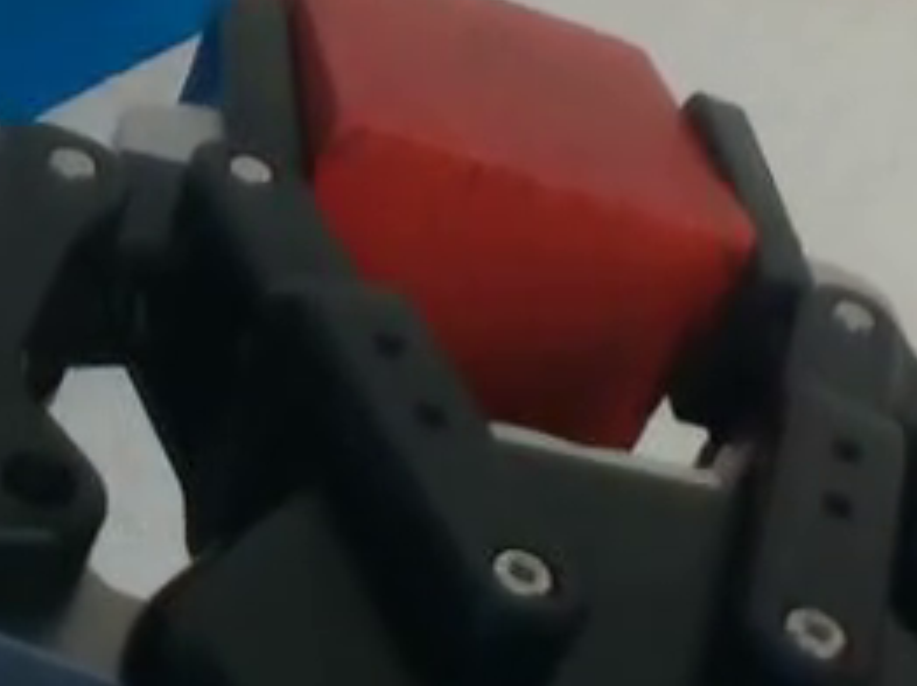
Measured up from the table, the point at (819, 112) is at 0.000 m.
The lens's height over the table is 0.354 m.
